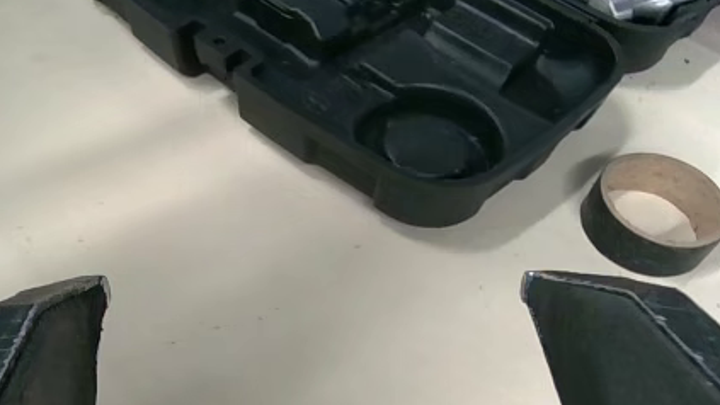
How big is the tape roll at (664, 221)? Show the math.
Real size ≈ 4.7 cm
Opposite edges: (600, 178), (709, 251)
Size in the image = sqrt((709 - 600)^2 + (251 - 178)^2) = 131 px
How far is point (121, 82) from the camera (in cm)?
29.8
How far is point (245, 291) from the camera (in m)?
0.236
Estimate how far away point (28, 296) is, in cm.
8.5
